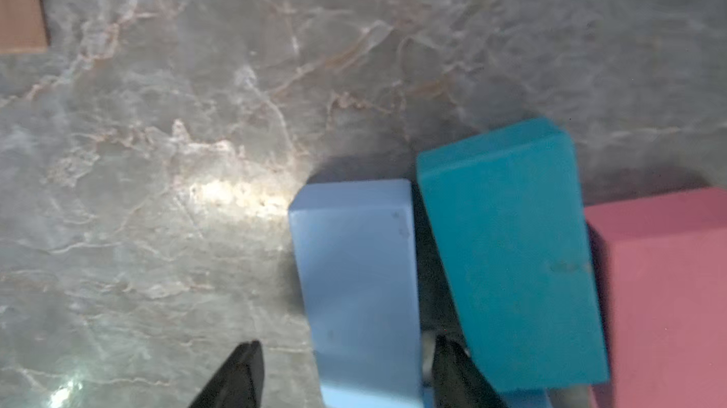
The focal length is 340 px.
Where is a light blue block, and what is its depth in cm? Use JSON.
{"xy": [349, 220], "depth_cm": 7.9}
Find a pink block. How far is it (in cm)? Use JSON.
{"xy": [687, 247], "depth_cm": 6.7}
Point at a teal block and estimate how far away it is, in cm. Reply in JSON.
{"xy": [500, 190], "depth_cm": 7.0}
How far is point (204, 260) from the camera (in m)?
0.109
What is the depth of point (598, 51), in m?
0.072
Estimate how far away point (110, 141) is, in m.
0.100
